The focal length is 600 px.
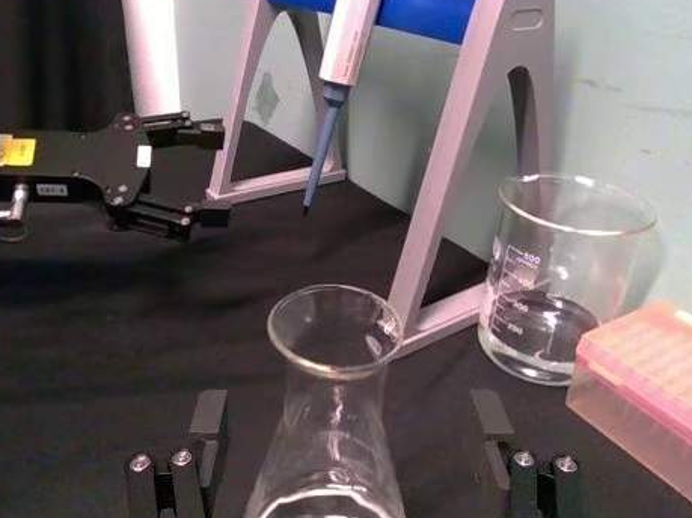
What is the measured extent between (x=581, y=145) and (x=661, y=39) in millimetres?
89

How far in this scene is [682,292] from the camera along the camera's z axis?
1.322 ft

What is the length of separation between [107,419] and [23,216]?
13.1 cm

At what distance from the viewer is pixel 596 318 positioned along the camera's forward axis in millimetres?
378

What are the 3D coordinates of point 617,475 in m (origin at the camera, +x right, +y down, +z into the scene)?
(0.150, 0.119, 0.342)

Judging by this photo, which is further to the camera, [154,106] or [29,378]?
[154,106]

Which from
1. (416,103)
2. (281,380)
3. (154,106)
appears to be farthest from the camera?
(154,106)

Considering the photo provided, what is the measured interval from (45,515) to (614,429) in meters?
0.313

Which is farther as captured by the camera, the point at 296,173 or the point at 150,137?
the point at 296,173

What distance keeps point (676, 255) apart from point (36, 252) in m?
0.495

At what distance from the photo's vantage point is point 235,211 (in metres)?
0.594

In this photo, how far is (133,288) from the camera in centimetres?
46.4

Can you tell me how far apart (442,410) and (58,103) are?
86.1cm

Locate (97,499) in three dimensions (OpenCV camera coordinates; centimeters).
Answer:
(-12.6, 12.2, 30.2)

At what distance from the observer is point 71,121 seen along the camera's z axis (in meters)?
0.983

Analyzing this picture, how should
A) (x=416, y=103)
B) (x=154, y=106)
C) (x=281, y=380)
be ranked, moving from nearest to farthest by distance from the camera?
(x=281, y=380), (x=416, y=103), (x=154, y=106)

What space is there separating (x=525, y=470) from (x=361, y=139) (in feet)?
1.802

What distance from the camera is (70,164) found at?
1.179ft

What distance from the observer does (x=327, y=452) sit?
0.205m

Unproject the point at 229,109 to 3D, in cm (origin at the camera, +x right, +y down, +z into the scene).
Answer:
(-11.6, -15.0, 58.1)

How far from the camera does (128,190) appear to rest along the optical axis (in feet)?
1.177

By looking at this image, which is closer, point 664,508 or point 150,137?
point 664,508

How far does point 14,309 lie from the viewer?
43.0cm
